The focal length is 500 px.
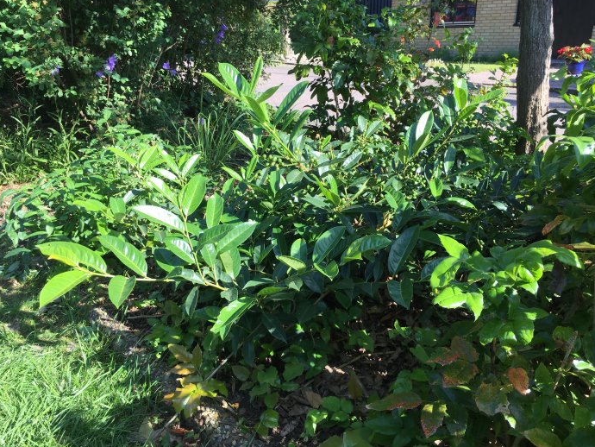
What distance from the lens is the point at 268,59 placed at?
897 centimetres

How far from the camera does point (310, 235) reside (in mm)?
2119

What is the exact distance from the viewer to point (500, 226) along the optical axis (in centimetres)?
205

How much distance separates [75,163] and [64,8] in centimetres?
235

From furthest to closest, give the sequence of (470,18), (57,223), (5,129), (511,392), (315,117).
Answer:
(470,18) → (5,129) → (315,117) → (57,223) → (511,392)

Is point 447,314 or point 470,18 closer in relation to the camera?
point 447,314

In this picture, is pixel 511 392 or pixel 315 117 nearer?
pixel 511 392

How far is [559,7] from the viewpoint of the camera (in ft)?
54.1

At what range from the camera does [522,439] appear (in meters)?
1.54

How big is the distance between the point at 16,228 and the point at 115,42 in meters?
2.74

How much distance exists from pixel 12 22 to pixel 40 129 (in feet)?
5.65

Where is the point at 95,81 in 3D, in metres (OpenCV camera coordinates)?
(-2.00, -1.41, 4.95)

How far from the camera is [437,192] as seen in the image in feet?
6.26

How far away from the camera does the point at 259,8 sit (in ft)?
21.7

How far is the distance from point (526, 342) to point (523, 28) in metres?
2.91

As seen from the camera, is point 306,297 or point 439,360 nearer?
point 439,360

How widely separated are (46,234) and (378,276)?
1939mm

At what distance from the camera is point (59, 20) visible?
4.32m

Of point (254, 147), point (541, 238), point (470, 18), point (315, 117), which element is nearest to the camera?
point (541, 238)

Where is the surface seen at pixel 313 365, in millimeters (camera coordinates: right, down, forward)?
(68, 601, 2119)

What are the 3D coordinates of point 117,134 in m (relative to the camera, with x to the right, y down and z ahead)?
(-1.33, -0.66, 3.69)

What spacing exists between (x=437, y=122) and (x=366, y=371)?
3.93 ft

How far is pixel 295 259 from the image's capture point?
1.65 meters
